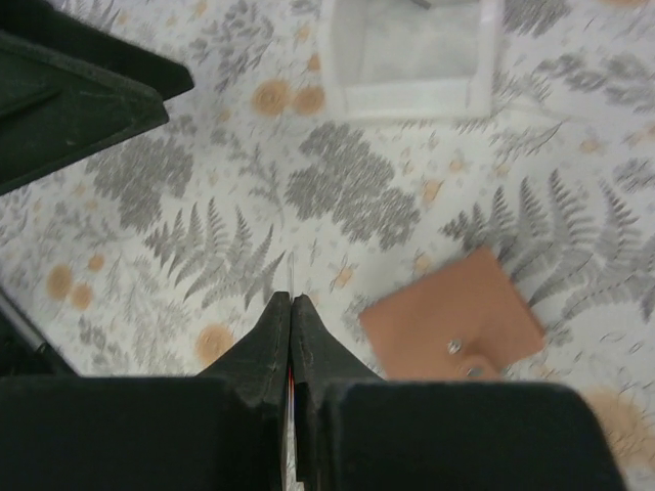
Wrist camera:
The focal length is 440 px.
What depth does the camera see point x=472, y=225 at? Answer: Depth: 33.7 cm.
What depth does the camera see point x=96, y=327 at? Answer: Depth: 43.2 cm.
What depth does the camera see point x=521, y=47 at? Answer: Depth: 35.4 cm.
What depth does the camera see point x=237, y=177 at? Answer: Depth: 41.4 cm.
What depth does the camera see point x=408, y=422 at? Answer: Depth: 3.2 cm.
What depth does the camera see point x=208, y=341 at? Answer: Depth: 38.8 cm.
